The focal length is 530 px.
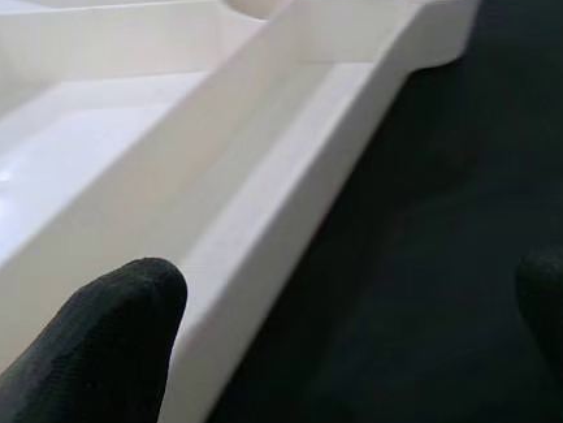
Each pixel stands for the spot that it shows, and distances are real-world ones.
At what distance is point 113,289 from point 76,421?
0.023m

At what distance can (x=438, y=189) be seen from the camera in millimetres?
210

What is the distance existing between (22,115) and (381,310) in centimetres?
18.2

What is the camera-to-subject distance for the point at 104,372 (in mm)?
71

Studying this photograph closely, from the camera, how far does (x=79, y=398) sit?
65 millimetres

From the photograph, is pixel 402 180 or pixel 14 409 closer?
pixel 14 409

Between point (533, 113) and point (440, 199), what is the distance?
78mm

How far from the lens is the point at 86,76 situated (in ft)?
0.852

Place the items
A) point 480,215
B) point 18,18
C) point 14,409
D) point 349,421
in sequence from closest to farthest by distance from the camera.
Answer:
point 14,409 → point 349,421 → point 480,215 → point 18,18

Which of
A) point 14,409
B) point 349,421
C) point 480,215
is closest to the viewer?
point 14,409

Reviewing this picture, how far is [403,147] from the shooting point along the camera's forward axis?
22.8 centimetres

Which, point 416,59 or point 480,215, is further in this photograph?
point 416,59

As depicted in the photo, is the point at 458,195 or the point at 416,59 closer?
the point at 458,195

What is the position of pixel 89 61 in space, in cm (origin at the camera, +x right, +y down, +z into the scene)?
(-9.1, -7.1, 25.6)

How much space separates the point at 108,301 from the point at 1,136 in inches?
7.38

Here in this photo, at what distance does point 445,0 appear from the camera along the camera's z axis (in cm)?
23.6

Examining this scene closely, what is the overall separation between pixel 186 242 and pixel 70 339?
0.112 metres

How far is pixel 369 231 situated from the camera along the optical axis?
0.195 m

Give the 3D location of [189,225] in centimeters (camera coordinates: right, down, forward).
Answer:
(-3.2, 0.5, 18.8)

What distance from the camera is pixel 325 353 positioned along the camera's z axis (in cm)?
16.2

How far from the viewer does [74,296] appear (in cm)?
8.3

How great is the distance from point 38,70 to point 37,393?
0.231 m

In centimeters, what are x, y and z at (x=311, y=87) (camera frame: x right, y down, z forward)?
(1.4, -5.6, 24.1)
